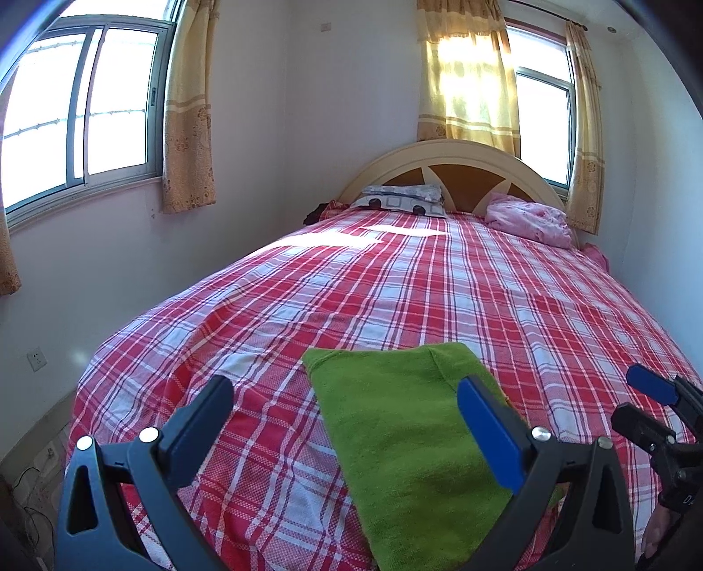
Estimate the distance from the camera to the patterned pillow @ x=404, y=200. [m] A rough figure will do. 1.5 m
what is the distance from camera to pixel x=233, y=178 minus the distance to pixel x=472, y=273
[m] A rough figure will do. 0.8 m
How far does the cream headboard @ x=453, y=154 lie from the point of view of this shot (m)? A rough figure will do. 1.5 m
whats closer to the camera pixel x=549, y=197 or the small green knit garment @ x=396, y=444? the small green knit garment @ x=396, y=444
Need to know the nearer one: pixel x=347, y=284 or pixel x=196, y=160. pixel x=347, y=284
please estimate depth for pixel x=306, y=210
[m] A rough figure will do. 2.2 m
